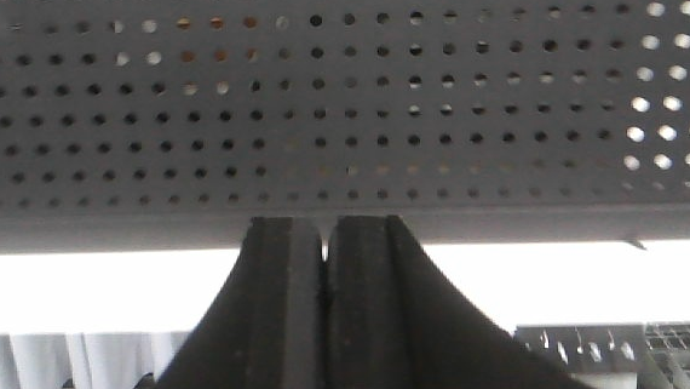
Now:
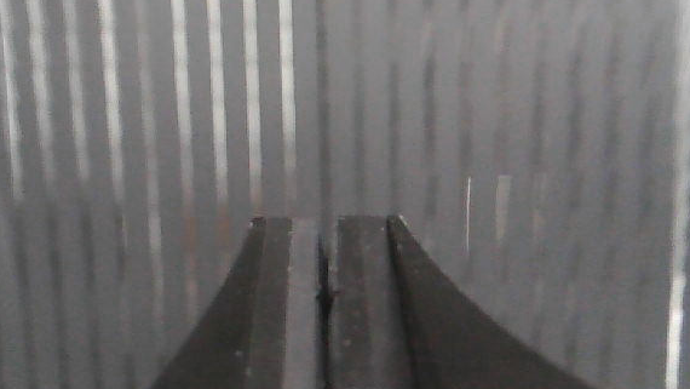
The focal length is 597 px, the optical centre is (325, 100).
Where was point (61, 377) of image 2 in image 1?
[74, 138]
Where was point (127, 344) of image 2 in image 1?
[134, 108]
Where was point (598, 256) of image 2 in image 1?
[580, 20]
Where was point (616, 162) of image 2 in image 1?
out of view
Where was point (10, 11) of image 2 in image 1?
out of view
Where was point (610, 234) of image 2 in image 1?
out of view
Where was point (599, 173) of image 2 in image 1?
out of view
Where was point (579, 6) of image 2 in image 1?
out of view
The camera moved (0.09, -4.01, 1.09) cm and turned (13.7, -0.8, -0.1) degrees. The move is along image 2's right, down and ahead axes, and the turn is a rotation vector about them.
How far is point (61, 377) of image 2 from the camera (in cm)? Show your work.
Same point in image 1: (74, 138)
Lens distortion: small
Corrected for the turn = (74, 138) rotated by (-13.7, 0.8, 0.1) degrees = (73, 285)
Parallax in y = 285 − 377 = -92 px
Pixels from centre = 285 − 100 = 185 px
Depth = (focal length × move down − pixels from centre × move ahead) / parallax = (597 × (-4.01) − 185 × 1.09) / (-92) = (-2393.97 − 201.65) / (-92) = -2595.62 / (-92) = 28.2 cm
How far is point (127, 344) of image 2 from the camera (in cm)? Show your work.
Same point in image 1: (134, 108)
Lens distortion: small
Corrected for the turn = (134, 108) rotated by (-13.7, 0.8, 0.1) degrees = (137, 253)
Parallax in y = 253 − 344 = -91 px
Pixels from centre = 253 − 100 = 153 px
Depth = (focal length × move down − pixels from centre × move ahead) / parallax = (597 × (-4.01) − 153 × 1.09) / (-91) = (-2393.97 − 166.77) / (-91) = -2560.74 / (-91) = 28.1 cm
